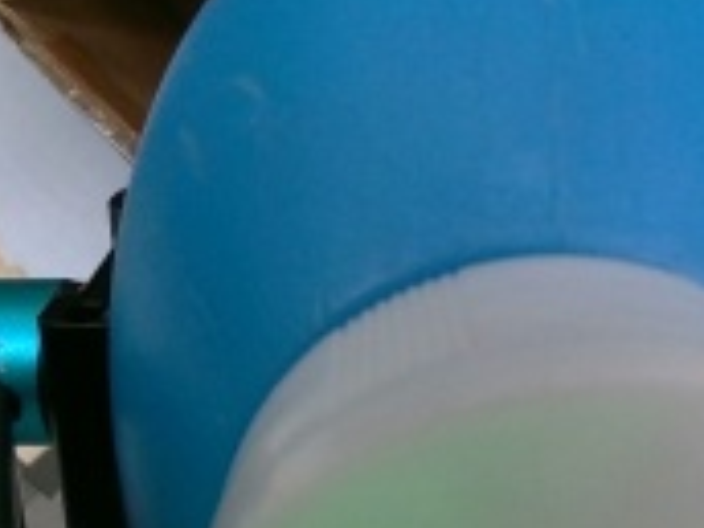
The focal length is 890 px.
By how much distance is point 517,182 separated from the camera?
78 millimetres

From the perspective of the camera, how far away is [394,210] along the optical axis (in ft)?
0.26

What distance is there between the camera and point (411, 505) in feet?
0.19

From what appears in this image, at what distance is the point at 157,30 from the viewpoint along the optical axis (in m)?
0.30

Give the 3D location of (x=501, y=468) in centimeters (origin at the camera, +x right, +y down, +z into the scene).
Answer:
(1.0, 1.3, 5.8)

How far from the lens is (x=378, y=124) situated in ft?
0.26

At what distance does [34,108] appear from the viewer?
36.0 cm

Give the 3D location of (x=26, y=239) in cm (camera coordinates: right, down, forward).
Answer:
(-13.8, -1.1, 37.8)

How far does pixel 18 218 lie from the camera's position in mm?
375

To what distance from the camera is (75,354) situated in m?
0.10

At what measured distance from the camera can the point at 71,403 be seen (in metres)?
0.10
